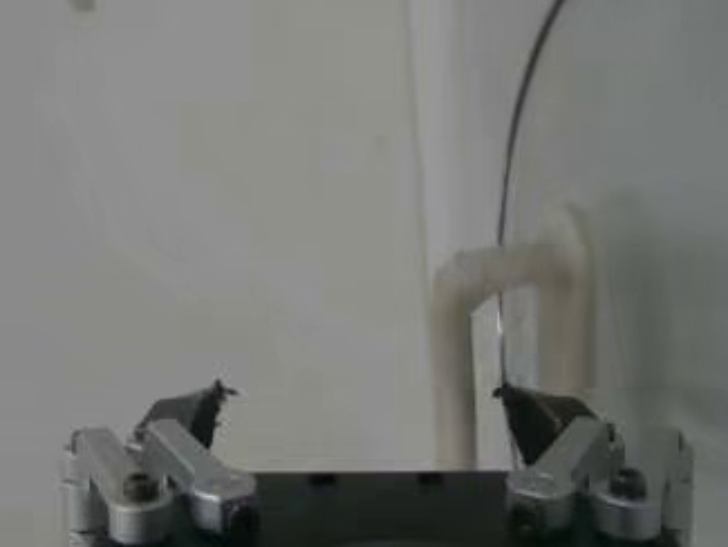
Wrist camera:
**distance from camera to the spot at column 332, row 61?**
approximately 55.8 cm

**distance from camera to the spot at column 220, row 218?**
approximately 55.7 cm

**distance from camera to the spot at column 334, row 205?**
approximately 56.9 cm

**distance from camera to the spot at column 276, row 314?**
approximately 57.0 cm

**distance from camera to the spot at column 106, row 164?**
approximately 53.9 cm

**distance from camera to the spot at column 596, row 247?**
approximately 27.1 cm

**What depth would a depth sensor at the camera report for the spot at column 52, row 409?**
approximately 54.9 cm

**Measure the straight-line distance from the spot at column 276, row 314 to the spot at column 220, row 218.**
approximately 8.6 cm

